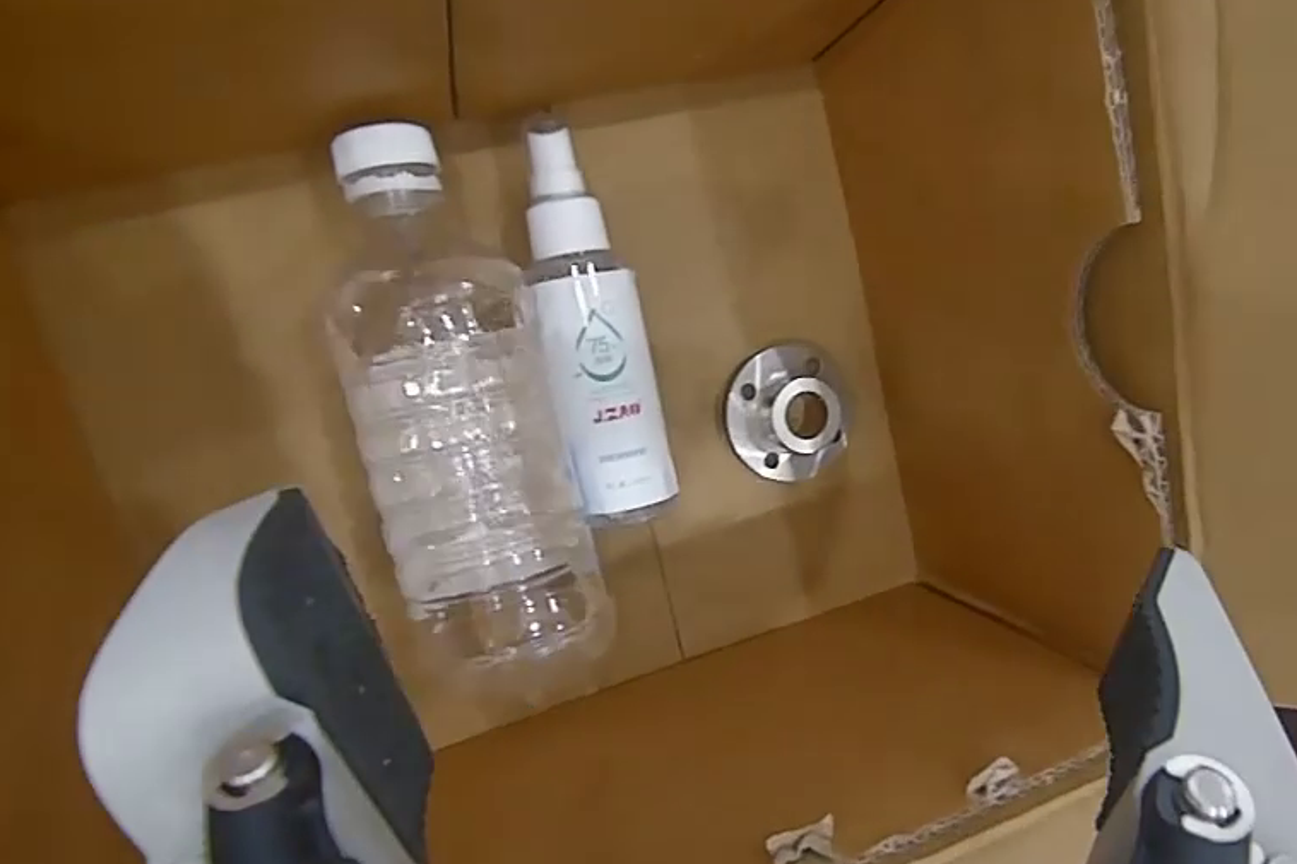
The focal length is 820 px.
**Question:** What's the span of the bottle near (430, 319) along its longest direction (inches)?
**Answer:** Approx. 7.2 in.

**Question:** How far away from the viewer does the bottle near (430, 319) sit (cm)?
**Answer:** Approx. 26.3 cm.

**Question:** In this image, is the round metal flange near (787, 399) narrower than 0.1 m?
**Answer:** Yes.

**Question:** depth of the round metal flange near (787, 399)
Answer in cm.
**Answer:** Approx. 30.9 cm.

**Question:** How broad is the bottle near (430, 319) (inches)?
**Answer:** Approx. 2.5 in.

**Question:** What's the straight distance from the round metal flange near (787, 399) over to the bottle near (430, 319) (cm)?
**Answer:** Approx. 12.8 cm.

